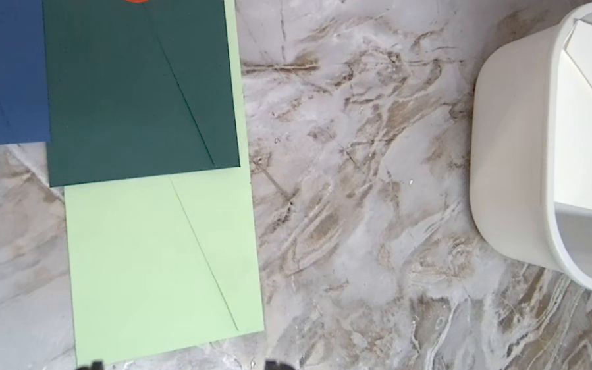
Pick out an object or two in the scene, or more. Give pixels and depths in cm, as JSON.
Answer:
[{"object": "dark green envelope", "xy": [131, 0], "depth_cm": 23.0}, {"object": "light green envelope", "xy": [164, 266], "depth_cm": 24.8}]

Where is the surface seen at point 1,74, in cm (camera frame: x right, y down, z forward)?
(-15.2, -5.3, 19.7)

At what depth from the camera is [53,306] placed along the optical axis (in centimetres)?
21.9

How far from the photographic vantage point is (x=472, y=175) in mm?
346

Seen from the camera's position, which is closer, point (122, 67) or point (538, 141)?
point (122, 67)

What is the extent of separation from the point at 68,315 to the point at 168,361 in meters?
0.062

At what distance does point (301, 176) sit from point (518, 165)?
0.421 feet

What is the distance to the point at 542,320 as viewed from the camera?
39.3cm

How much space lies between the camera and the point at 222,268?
265 mm

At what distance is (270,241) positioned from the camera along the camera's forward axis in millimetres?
281

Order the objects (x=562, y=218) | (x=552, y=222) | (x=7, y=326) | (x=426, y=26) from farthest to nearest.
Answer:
(x=562, y=218)
(x=426, y=26)
(x=552, y=222)
(x=7, y=326)

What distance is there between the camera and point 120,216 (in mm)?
235

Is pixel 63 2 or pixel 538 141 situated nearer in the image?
pixel 63 2

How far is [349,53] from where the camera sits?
30.6 centimetres

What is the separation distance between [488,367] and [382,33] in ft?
0.762

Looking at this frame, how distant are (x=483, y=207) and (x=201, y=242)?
19.3 centimetres

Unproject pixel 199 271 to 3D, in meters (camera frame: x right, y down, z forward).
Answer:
(-0.058, 0.047, 0.259)

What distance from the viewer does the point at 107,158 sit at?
0.748ft
